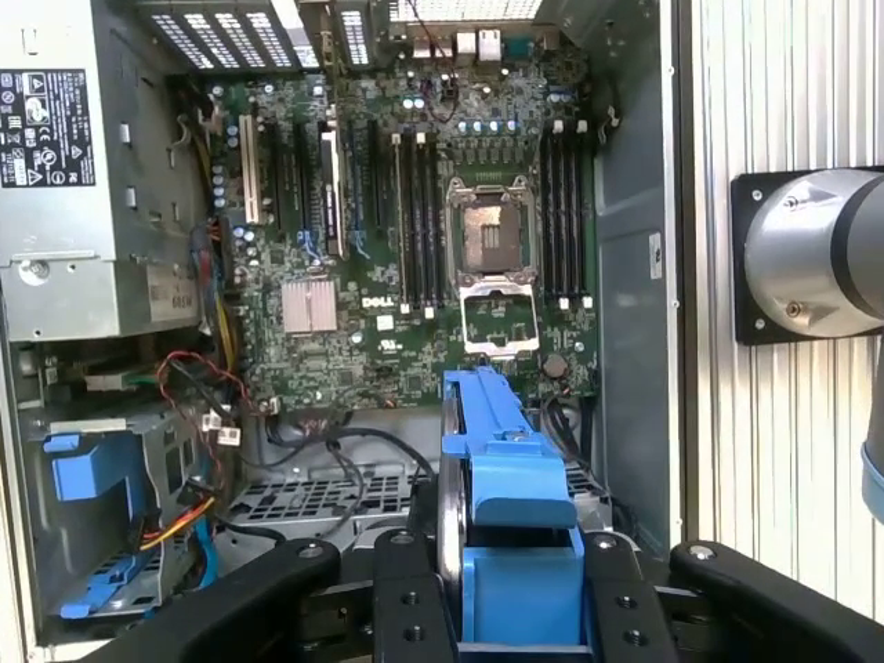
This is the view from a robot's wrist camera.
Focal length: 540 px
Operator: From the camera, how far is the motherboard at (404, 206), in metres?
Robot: 0.455 m
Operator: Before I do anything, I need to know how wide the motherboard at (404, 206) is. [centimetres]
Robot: 30.6 cm
